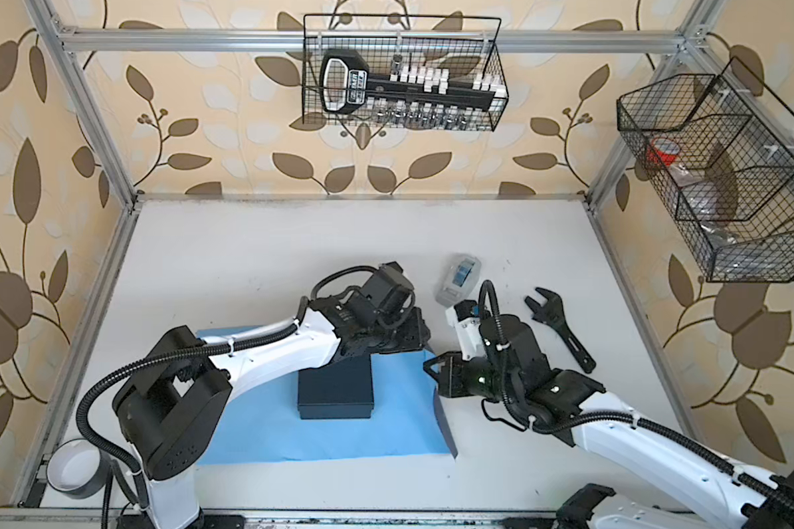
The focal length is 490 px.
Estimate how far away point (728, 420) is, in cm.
83.7
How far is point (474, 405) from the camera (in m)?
0.737
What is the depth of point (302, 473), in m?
0.839
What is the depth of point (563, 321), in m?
0.998
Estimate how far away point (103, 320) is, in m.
1.030
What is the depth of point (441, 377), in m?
0.798
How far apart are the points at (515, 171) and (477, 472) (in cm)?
69.6
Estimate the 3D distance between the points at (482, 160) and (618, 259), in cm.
40.1
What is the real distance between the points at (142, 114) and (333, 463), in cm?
82.7
